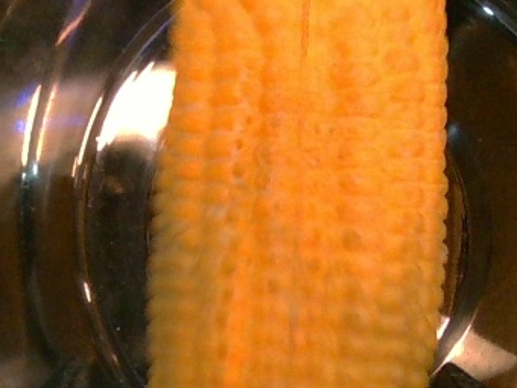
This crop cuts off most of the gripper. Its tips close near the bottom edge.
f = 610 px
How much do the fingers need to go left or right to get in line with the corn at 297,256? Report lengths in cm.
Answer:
Right: 0.5 cm
